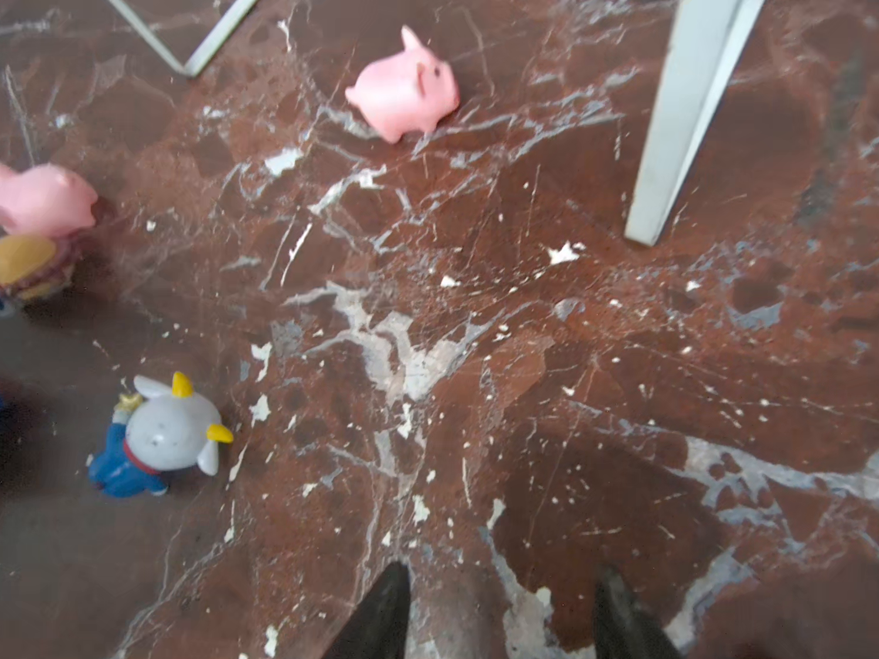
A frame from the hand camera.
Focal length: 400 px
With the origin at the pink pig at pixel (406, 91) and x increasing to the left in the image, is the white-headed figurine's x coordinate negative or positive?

positive

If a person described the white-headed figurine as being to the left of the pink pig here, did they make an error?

no

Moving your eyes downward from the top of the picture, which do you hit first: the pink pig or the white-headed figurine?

the pink pig

